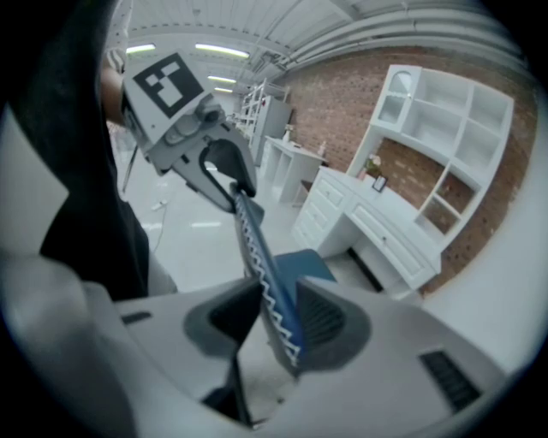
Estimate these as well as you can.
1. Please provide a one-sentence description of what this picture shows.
A fisheye view shows two grippers and a long blue item with a white zigzag pattern in a bright room containing white furniture set against a brick wall.
2. How far does the desk at pixel (x=377, y=224) lie from the point of view of this shot? Measure in millimeters. Answer in a sentence.
I'd estimate 600 millimetres.
3. How far is pixel (x=305, y=285) from where the picture was taken? Measure in millimeters. Tell me briefly.
Somewhere near 96 millimetres.
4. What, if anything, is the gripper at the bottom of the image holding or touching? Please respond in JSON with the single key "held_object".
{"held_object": "long blue item with a white zigzag pattern"}
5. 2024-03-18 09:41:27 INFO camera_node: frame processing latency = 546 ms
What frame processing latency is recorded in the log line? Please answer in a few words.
546 ms
6. Please tell me the depth of the point at pixel (x=255, y=244) as seen from the camera. Measure in millimeters. Tell me briefly.
Maybe 122 millimetres.
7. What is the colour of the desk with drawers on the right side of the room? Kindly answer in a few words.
White
